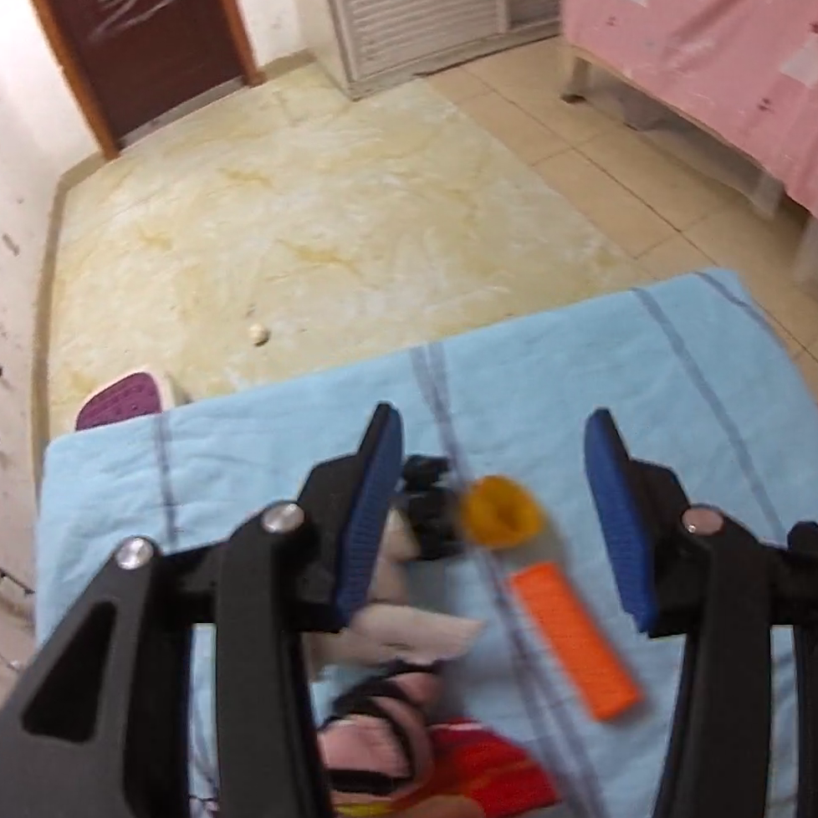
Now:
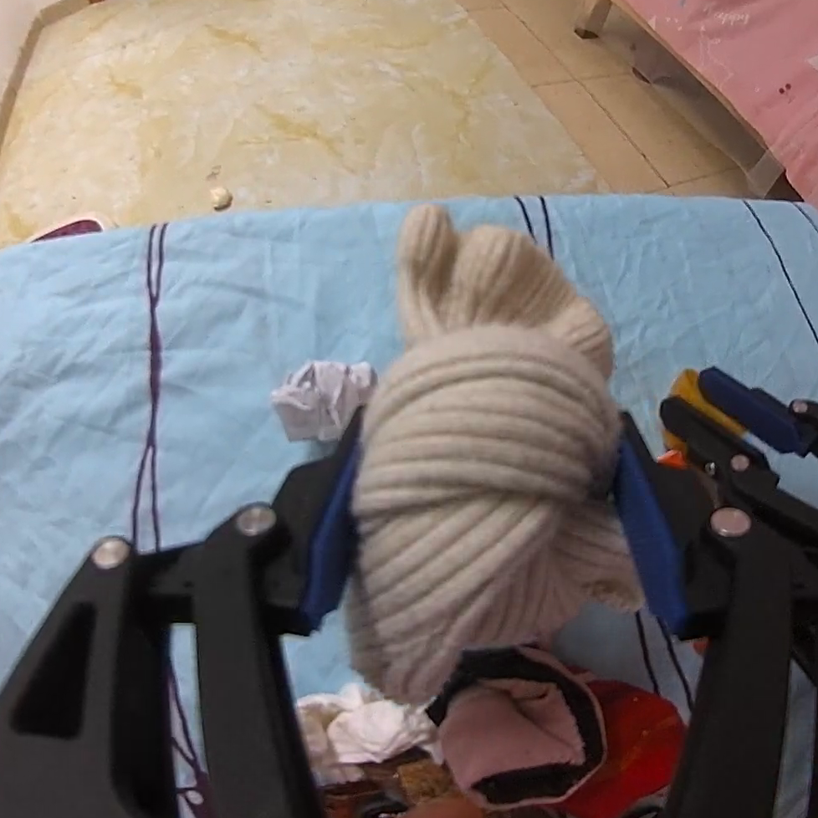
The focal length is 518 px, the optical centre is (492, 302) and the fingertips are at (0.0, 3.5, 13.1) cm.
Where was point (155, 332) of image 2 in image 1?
[169, 493]
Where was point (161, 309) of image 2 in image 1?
[172, 475]
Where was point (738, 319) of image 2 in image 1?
[625, 412]
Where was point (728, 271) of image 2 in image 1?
[615, 367]
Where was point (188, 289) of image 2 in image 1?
[187, 460]
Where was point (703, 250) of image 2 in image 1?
[587, 354]
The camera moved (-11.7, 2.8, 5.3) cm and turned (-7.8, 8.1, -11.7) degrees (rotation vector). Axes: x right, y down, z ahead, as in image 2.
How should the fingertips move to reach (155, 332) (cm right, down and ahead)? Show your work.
Same point in image 1: (169, 493)
Lens distortion: too large to triangulate
Estimated depth ≈ 20.8 cm
Right of the camera ≈ -16.0 cm
Down from the camera ≈ 1.5 cm
From the fingertips = (right, down, depth) - fingertips = (-16.0, 1.5, 20.8) - (0.0, 3.5, 13.1) = (-16.0, -2.0, 7.7) cm
Between the fingers? no
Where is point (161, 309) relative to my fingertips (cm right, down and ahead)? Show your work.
Same point in image 1: (172, 475)
Lens distortion: too large to triangulate
Estimated depth ≈ 21.4 cm
Right of the camera ≈ -16.1 cm
Down from the camera ≈ 0.3 cm
From the fingertips = (right, down, depth) - fingertips = (-16.1, 0.3, 21.4) - (0.0, 3.5, 13.1) = (-16.1, -3.2, 8.3) cm
Between the fingers? no
